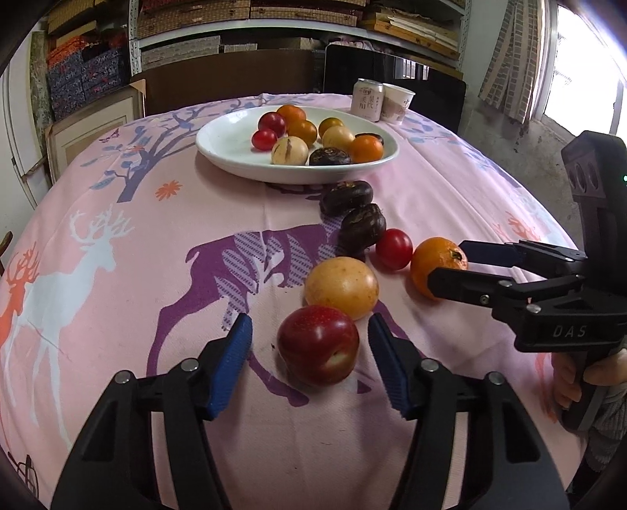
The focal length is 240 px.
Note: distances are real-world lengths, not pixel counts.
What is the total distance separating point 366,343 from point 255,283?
82mm

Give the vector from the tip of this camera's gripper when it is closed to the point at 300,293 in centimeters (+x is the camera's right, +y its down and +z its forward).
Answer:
(-0.6, -1.2, 2.6)

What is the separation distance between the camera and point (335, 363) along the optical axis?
9.9cm

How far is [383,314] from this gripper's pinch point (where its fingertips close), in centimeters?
5.2

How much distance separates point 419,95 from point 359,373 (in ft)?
4.832

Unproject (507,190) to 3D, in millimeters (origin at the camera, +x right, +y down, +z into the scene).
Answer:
(343, -117, 301)

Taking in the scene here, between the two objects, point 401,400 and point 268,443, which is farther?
point 268,443

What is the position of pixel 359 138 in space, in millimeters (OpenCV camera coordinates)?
(57, -135, 245)

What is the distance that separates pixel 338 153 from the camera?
230 mm

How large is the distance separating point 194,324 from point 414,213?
0.220 metres

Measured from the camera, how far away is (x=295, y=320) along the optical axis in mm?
106

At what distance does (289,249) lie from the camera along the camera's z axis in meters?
0.182

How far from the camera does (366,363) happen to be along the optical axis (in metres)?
0.128

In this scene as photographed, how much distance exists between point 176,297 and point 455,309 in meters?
0.200

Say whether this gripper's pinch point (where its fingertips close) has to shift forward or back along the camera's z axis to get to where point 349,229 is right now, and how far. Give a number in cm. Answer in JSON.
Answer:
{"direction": "forward", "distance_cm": 3.8}

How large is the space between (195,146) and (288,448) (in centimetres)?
35.8

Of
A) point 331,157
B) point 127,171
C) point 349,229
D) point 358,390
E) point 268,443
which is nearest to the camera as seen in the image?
point 268,443

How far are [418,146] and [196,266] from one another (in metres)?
0.394

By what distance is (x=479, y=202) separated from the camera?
0.859ft

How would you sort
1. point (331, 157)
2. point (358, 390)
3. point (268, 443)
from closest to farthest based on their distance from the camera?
point (268, 443) < point (358, 390) < point (331, 157)

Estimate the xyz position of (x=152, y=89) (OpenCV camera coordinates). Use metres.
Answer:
(-0.730, -0.784, 0.727)

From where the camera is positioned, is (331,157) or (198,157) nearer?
(331,157)

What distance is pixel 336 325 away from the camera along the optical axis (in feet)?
0.344

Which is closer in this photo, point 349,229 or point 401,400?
point 401,400

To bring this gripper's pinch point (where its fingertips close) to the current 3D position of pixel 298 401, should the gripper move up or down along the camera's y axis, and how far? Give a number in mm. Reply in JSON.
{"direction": "down", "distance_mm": 40}

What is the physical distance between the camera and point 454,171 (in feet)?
1.020

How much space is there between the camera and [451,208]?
0.796 ft
